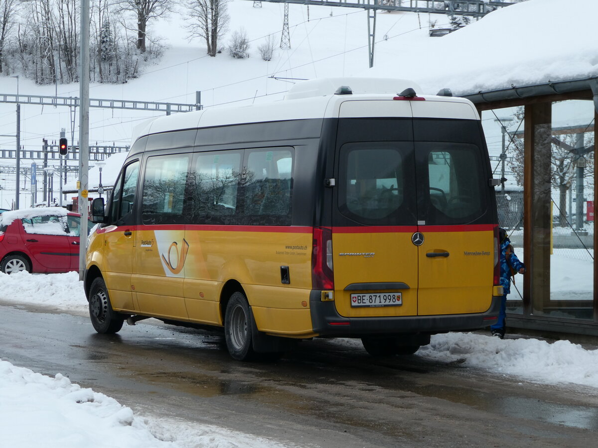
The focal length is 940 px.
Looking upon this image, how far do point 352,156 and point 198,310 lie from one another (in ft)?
9.27

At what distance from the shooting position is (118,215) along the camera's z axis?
12.2 meters

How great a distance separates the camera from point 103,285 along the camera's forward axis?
41.3 feet

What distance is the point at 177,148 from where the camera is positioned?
1115cm

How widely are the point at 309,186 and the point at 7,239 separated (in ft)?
49.2

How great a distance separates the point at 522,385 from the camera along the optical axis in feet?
28.5

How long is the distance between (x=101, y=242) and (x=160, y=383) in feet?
14.6

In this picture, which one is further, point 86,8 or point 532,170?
point 86,8

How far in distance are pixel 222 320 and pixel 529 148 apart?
4986 millimetres

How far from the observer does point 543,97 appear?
12016 millimetres

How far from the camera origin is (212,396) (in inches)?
312

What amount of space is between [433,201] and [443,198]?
0.45 feet

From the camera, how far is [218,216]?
10.1 meters

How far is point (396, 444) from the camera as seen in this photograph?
20.3 feet

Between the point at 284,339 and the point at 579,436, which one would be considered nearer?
the point at 579,436

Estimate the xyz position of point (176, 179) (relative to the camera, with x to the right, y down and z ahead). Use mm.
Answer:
(-1449, -520, 11047)

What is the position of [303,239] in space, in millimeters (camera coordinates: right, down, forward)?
(44, 146, 8703)

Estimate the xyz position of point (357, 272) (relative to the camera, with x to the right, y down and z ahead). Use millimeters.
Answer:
(536, 449, 8656)

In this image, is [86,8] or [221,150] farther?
[86,8]

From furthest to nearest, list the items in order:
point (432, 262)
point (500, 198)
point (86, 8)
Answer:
point (86, 8) > point (500, 198) > point (432, 262)

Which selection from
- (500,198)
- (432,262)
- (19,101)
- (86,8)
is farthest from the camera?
(19,101)

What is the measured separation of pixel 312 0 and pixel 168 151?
1727cm

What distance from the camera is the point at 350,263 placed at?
8648mm
